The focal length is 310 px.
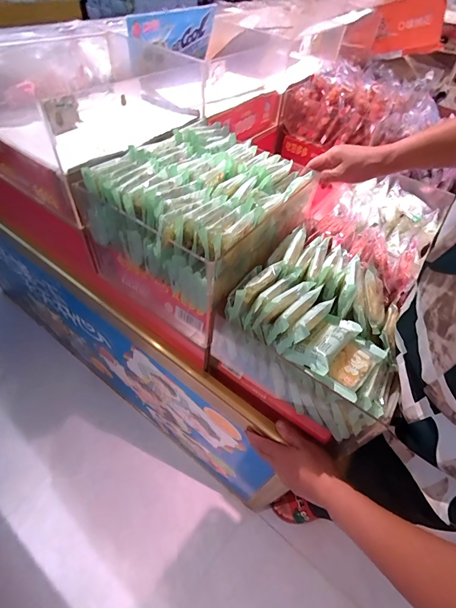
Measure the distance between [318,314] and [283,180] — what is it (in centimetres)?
26.1

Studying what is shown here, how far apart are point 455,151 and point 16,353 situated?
4.944ft

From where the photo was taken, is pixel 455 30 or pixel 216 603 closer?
pixel 216 603

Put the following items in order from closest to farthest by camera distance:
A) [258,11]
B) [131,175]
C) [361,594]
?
1. [131,175]
2. [361,594]
3. [258,11]

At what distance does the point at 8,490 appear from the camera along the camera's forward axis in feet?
3.354

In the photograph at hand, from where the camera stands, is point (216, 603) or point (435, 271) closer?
point (435, 271)

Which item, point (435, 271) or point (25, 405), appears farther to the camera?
point (25, 405)

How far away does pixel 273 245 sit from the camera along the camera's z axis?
0.507m

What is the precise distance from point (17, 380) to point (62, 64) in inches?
43.31

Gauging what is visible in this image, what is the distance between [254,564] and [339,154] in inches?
44.70

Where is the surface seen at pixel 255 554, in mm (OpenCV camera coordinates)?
(87, 777, 960)

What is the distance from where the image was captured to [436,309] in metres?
0.256

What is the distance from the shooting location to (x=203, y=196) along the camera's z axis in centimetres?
41.9

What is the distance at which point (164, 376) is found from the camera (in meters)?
0.713

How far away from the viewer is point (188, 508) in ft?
3.358

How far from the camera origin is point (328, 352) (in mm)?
357

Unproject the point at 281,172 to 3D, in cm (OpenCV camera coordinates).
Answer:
(8.7, -21.7, 50.9)

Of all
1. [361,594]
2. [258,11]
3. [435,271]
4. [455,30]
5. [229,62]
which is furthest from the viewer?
[455,30]

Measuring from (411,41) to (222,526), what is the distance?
1.662 m

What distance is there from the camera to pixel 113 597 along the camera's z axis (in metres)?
0.884

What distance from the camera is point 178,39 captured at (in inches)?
28.48

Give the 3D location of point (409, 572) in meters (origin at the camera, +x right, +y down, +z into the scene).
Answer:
(0.161, 0.237, 0.273)

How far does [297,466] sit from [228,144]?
0.532 meters
